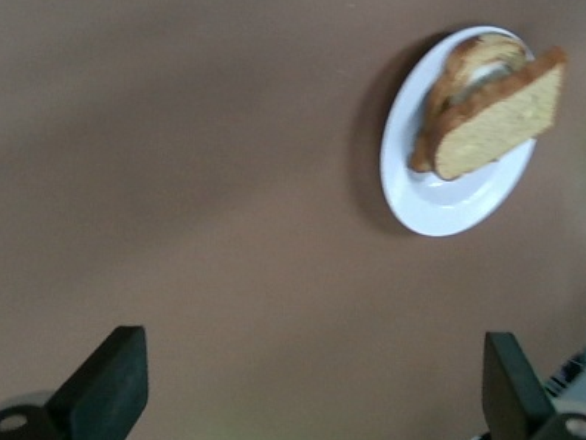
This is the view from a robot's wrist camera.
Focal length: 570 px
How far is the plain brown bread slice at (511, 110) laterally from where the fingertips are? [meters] 0.155m right
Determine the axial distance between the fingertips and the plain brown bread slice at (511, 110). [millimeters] 367mm
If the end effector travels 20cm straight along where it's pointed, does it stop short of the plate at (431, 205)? yes
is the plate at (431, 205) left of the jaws no
